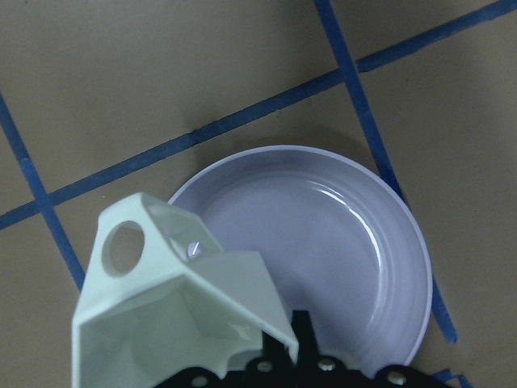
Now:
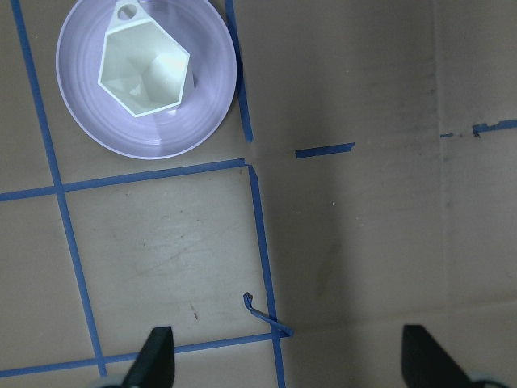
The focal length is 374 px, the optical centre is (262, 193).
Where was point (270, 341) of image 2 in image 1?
out of view
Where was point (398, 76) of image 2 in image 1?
out of view
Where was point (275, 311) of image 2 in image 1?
out of view
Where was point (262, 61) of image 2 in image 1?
[450, 219]
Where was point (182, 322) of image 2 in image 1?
out of view
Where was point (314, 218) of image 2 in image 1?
out of view
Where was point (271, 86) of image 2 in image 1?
[473, 252]
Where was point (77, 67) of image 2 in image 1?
hidden
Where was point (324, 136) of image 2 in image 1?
out of view
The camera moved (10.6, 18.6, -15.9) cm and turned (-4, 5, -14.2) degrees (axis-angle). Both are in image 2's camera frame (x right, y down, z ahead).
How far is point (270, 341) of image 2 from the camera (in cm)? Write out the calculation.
In image 1: out of view, so can't triangulate
Estimated depth ≈ 51.1 cm
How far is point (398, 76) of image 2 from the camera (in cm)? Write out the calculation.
In image 1: out of view, so can't triangulate
Estimated depth ≈ 45.2 cm
